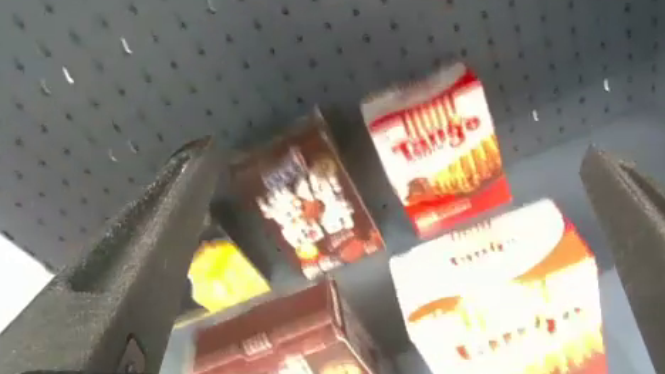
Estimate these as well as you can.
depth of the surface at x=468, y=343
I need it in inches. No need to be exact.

I'd say 10 in.

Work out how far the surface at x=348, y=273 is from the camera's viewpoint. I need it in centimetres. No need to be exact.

About 47 cm.

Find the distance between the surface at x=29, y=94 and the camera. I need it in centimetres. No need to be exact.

Maybe 38 cm.

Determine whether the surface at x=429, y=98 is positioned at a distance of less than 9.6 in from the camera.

No

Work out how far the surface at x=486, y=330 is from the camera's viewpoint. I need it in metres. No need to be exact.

Its depth is about 0.24 m.

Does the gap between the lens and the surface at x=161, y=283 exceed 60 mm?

Yes

